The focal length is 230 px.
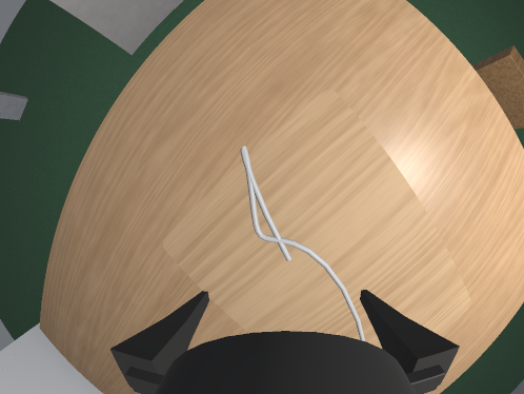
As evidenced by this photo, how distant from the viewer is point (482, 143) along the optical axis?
0.218 m

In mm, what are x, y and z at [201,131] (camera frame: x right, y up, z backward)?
(-70, 75, -256)

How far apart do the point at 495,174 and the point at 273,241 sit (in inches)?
13.38

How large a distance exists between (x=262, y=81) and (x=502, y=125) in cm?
36.6

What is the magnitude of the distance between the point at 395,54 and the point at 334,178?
0.184 m

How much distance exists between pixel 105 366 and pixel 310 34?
26.43 inches

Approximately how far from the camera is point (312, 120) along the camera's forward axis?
0.241 meters

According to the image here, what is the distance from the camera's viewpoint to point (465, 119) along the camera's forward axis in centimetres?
21.9

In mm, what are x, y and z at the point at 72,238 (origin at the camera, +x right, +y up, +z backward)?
(-314, -61, -293)

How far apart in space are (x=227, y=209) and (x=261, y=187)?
1.77 inches

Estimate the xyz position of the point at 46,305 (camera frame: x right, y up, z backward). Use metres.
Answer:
(-0.488, -0.224, -0.325)

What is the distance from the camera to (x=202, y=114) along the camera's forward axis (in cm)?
25.4

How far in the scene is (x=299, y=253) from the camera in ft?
0.839

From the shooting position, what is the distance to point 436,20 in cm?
88.9

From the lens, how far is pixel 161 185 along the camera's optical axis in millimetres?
267

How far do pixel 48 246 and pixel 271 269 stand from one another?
2068 mm

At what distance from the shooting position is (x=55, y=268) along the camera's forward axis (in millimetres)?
307

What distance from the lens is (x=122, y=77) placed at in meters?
1.119
